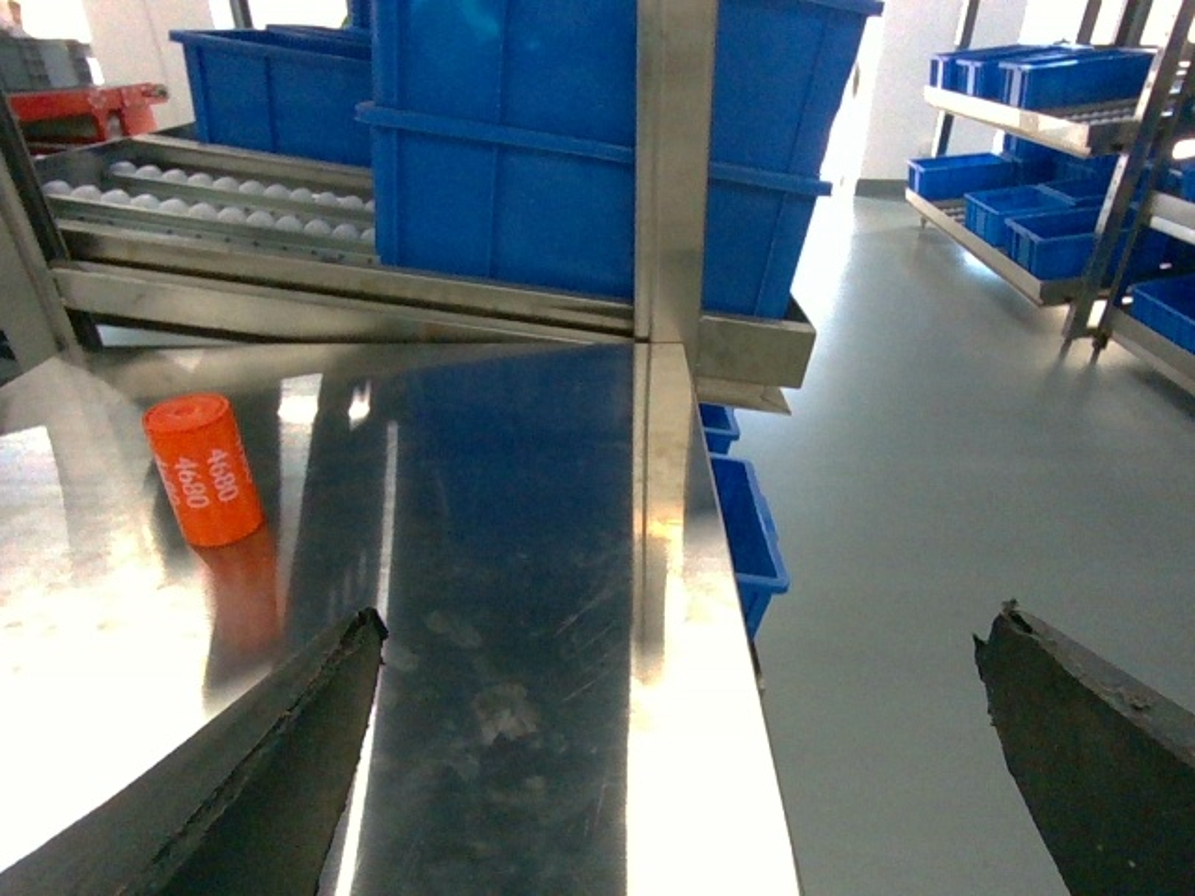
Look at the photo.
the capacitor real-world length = 9.3 cm
